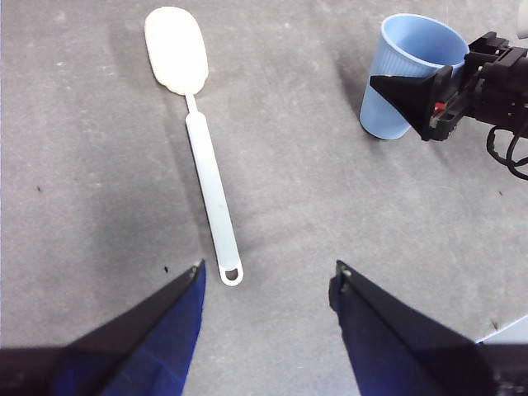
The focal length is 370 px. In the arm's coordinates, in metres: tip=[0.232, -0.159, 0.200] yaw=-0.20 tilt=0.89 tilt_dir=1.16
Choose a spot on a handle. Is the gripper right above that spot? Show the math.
Handle: at (228, 257)
Where the gripper would land: (208, 347)
Offset right in the image ~ 0.010 m
Offset up in the image ~ 0.070 m
Image right, in the arm's axes = (cos(yaw), sin(yaw)) = (cos(-0.20), sin(-0.20)) = (0.980, -0.199)
Image up, in the arm's axes = (-sin(yaw), cos(yaw)) = (0.199, 0.980)
Move = offset right * image right + offset up * image up = 0.010 * (0.980, -0.199) + 0.070 * (0.199, 0.980) = (0.024, 0.067) m
Goal = tip + move = (0.232, -0.159) + (0.024, 0.067) = (0.256, -0.092) m
Distance to move = sqrt(0.024**2 + 0.067**2) = 0.071 m
Lined up (within 0.02 m)? 0.071 >= 0.02, so no
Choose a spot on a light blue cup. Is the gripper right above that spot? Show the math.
Light blue cup: at (417, 44)
Where the gripper would land: (208, 347)
Offset right in the image ~ 0.182 m
Offset up in the image ~ 0.288 m
Image right, in the arm's axes = (cos(yaw), sin(yaw)) = (cos(-0.20), sin(-0.20)) = (0.980, -0.199)
Image up, in the arm's axes = (-sin(yaw), cos(yaw)) = (0.199, 0.980)
Move = offset right * image right + offset up * image up = 0.182 * (0.980, -0.199) + 0.288 * (0.199, 0.980) = (0.236, 0.246) m
Goal = tip + move = (0.232, -0.159) + (0.236, 0.246) = (0.468, 0.087) m
Distance to move = sqrt(0.236**2 + 0.246**2) = 0.341 m
Lined up (within 0.02 m)? 0.341 >= 0.02, so no
